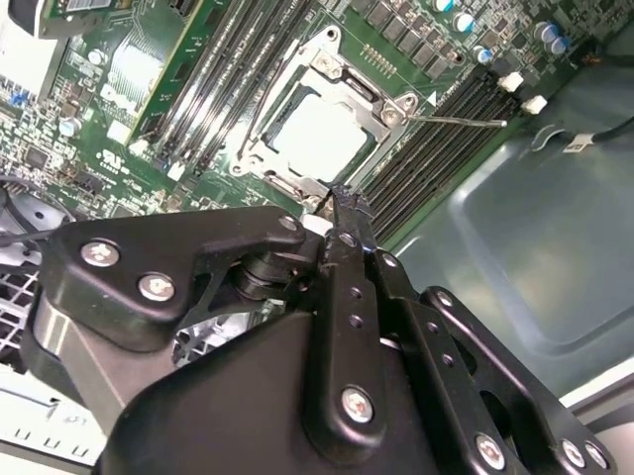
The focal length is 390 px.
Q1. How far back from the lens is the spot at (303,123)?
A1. ~0.219 metres

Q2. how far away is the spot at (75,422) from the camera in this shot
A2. ~0.252 metres

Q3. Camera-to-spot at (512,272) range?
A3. ~0.187 metres

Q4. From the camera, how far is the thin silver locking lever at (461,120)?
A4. ~0.221 metres

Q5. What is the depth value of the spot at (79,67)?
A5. ~0.208 metres

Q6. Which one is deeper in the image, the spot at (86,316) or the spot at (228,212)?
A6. the spot at (228,212)

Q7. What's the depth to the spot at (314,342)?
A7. ~0.077 metres

